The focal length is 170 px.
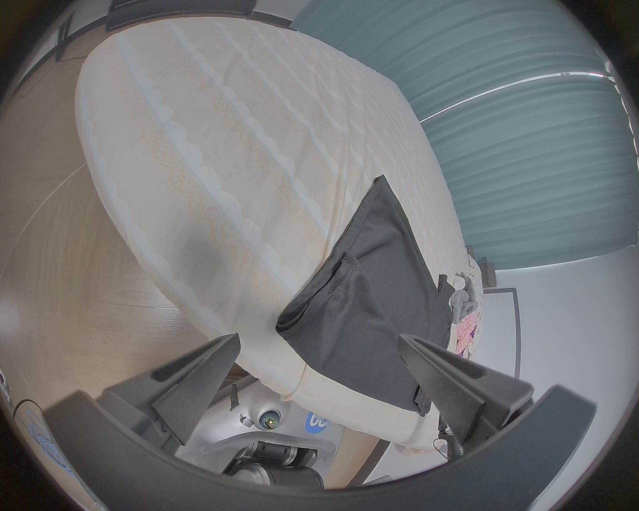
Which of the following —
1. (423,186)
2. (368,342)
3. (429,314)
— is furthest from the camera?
(423,186)

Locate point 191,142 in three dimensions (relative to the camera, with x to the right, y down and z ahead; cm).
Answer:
(-11.3, -10.0, 11.4)

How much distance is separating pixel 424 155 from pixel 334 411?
98.5 cm

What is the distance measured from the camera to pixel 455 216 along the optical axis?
3.427ft

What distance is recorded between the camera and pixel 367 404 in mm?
221

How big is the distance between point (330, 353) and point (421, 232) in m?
0.397

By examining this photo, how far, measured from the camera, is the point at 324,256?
0.647 feet

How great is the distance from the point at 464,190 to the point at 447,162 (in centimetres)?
29.7

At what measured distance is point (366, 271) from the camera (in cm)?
24.0

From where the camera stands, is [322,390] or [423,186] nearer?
[322,390]

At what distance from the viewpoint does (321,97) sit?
0.791 ft

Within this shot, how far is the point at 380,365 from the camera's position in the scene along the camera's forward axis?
233 mm

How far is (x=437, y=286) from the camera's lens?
1.573 feet

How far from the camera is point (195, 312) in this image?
0.116 m

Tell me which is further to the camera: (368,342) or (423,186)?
(423,186)

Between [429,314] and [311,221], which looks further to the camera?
[429,314]

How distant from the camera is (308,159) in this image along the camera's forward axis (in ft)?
0.648

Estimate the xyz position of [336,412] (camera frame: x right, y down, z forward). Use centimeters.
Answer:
(2.6, 22.8, 19.7)

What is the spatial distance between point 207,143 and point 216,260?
10.8 cm

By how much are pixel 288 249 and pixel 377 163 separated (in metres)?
0.280

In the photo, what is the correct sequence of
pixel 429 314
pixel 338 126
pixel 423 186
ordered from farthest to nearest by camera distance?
pixel 423 186
pixel 429 314
pixel 338 126

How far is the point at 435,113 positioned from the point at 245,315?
5.806 ft

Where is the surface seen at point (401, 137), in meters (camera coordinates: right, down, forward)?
(0.284, -0.406, 0.486)
